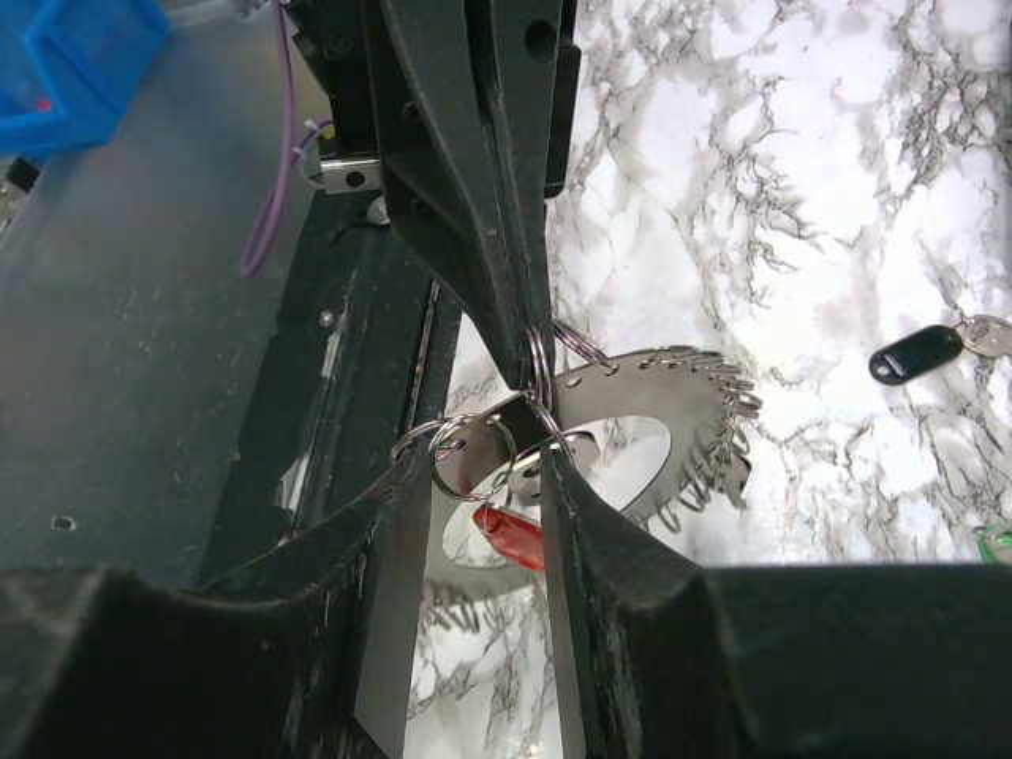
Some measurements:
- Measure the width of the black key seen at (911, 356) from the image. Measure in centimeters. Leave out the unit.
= 2
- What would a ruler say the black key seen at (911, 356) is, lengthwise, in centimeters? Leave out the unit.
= 5
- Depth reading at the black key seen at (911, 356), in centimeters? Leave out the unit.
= 33
